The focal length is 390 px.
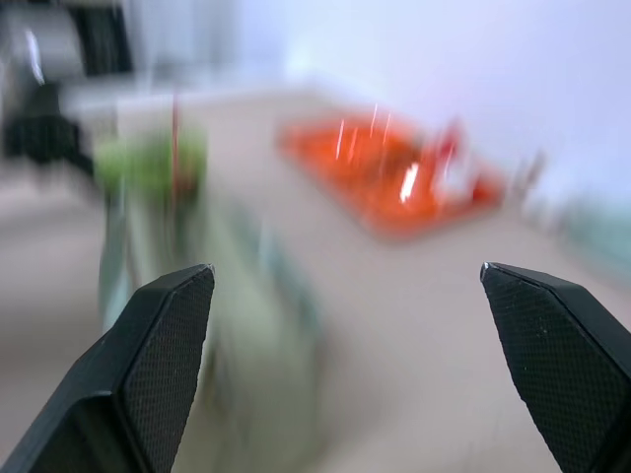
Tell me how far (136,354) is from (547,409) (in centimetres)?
7.7

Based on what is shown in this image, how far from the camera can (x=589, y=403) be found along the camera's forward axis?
0.210ft

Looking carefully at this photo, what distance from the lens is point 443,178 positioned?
58.3cm

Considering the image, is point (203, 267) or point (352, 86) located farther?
point (352, 86)

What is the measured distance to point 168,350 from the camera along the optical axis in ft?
0.23

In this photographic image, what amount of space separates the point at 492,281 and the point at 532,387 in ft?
0.09

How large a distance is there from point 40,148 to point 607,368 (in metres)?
0.38

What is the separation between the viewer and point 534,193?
55.3 cm

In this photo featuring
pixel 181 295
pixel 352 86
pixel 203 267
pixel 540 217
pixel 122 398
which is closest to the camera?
pixel 122 398

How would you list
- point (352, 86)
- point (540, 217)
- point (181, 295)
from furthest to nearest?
point (352, 86) > point (540, 217) > point (181, 295)

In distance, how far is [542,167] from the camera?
0.59 m

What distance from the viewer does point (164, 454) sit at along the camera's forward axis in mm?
69

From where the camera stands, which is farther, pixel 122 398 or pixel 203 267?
pixel 203 267

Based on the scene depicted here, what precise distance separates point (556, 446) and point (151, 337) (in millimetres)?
77

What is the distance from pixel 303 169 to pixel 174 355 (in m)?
0.57

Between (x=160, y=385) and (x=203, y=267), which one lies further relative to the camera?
(x=203, y=267)

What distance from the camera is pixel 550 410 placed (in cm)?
7.4

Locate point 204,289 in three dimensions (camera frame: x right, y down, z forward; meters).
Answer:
(-0.026, 0.013, 0.093)

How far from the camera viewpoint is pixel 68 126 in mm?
323

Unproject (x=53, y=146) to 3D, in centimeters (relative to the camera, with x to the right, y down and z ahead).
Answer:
(-21.3, -7.5, 31.8)

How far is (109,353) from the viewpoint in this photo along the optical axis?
6.2 centimetres

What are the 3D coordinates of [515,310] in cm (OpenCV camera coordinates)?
(4.6, 1.7, 8.7)

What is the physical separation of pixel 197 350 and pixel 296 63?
40.90 inches
